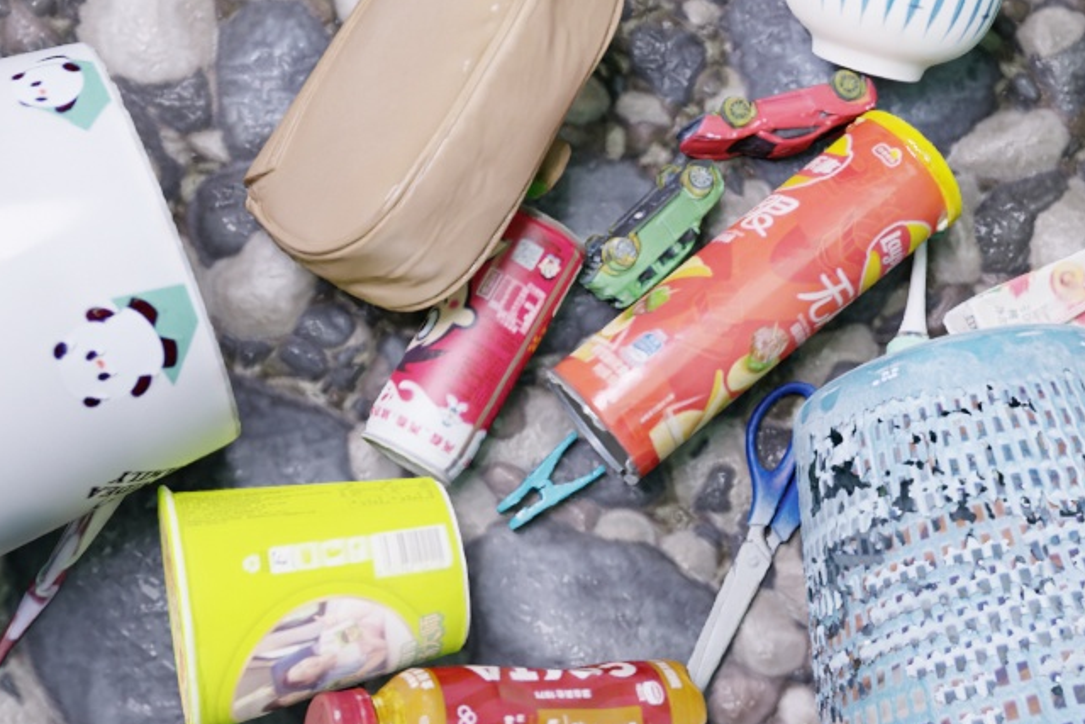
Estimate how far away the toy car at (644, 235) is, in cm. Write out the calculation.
Opposite edges: (586, 289), (722, 176)
Real size across the line of sight ≈ 8.9 cm
Size in pixels = √((722 - 586)² + (289 - 176)²) = 177 px
Focal length ≈ 1560 px
Distance from the camera = focal length · real size / size in pixels = 1560 · 8.9 / 177 = 78.4 cm
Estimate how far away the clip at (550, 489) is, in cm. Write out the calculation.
Opposite edges: (512, 530), (599, 462)
Real size across the line of sight ≈ 5.4 cm
Size in pixels = √((599 - 512)² + (530 - 462)²) = 110 px
Distance from the camera = focal length · real size / size in pixels = 1560 · 5.4 / 110 = 76.6 cm
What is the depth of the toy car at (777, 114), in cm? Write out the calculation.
Opposite edges: (678, 149), (877, 97)
Real size across the line of sight ≈ 10.7 cm
Size in pixels = √((877 - 678)² + (149 - 97)²) = 206 px
Distance from the camera = focal length · real size / size in pixels = 1560 · 10.7 / 206 = 81.0 cm
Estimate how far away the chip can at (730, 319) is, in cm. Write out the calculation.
Opposite edges: (583, 435), (934, 146)
Real size across the line of sight ≈ 22.4 cm
Size in pixels = √((934 - 583)² + (435 - 146)²) = 455 px
Distance from the camera = focal length · real size / size in pixels = 1560 · 22.4 / 455 = 76.8 cm
